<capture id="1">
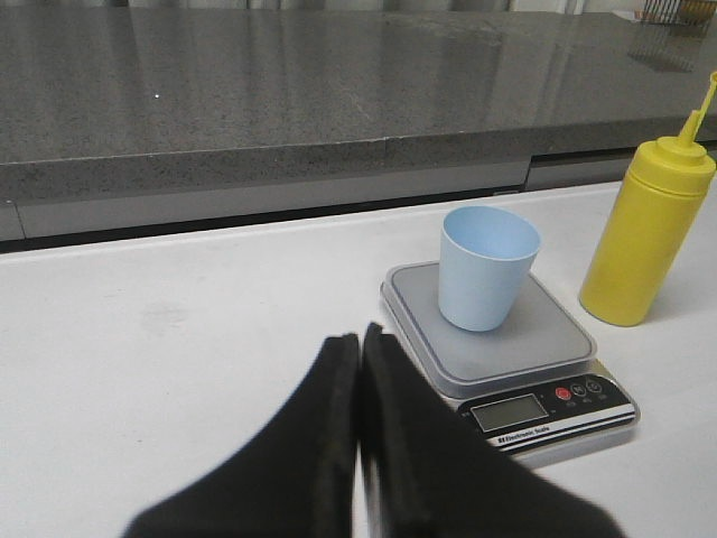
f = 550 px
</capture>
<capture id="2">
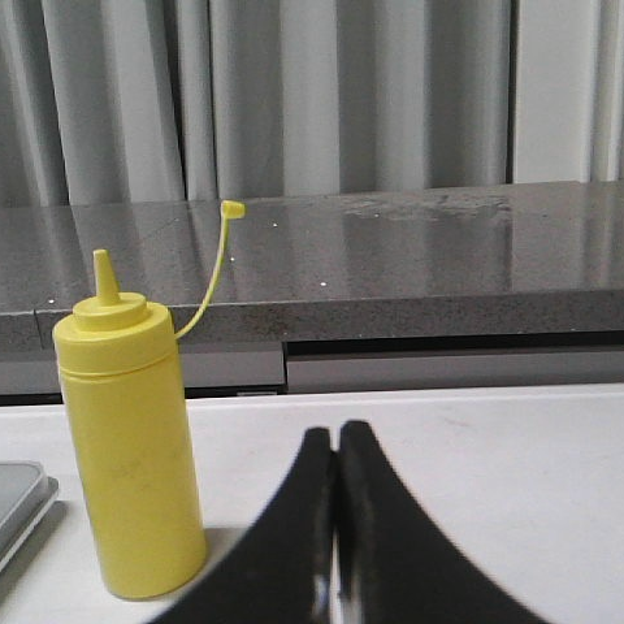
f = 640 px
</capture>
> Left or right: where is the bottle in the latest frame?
Left.
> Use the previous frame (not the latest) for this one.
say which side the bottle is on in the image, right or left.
Right.
